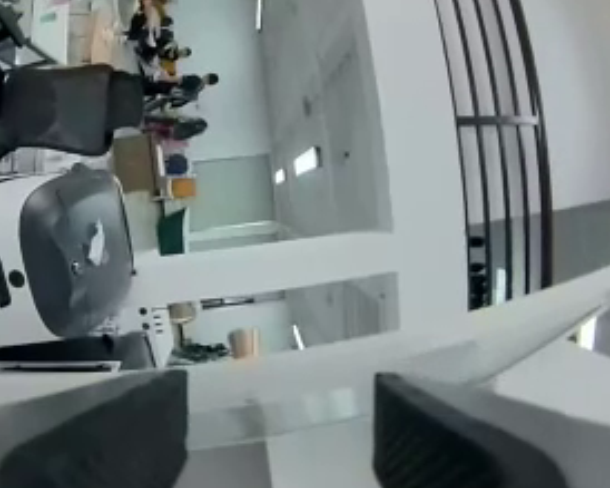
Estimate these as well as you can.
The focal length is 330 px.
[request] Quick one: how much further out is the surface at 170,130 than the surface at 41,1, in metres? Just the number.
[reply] 3.36
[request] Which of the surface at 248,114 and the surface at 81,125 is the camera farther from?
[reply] surface at 248,114
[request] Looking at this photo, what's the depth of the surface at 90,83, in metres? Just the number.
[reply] 1.30
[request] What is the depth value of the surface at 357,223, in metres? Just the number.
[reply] 2.94
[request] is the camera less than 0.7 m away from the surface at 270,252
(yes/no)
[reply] No
